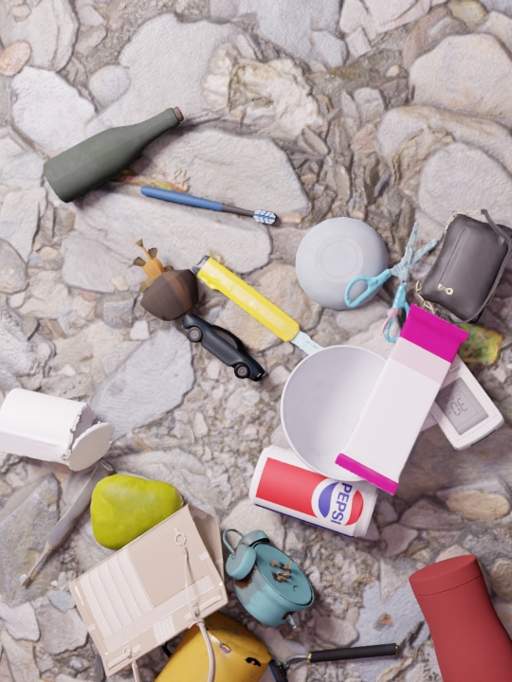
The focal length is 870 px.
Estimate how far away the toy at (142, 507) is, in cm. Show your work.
Edge pixels: (89, 504), (183, 504)
Physical span parallel to the image plane ≈ 10.8 cm
Span in pixels = 183 - 89 = 94 px
Depth = focal length · physical span / span in pixels = 870 · 10.8 / 94 = 100.0 cm
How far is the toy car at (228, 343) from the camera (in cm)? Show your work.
Edge pixels: (183, 315), (263, 377)
Physical span parallel to the image plane ≈ 11.6 cm
Span in pixels = √((263 - 183)² + (377 - 315)²) = 101 px
Depth = focal length · physical span / span in pixels = 870 · 11.6 / 101 = 99.9 cm
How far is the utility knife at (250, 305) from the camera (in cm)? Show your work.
Edge pixels: (198, 263), (316, 352)
Physical span parallel to the image plane ≈ 17.0 cm
Span in pixels = √((316 - 198)² + (352 - 263)²) = 148 px
Depth = focal length · physical span / span in pixels = 870 · 17.0 / 148 = 99.9 cm
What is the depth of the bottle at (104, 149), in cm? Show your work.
Edge pixels: (49, 185), (181, 114)
Physical span parallel to the image plane ≈ 17.7 cm
Span in pixels = √((181 - 49)² + (185 - 114)²) = 150 px
Depth = focal length · physical span / span in pixels = 870 · 17.7 / 150 = 102.7 cm
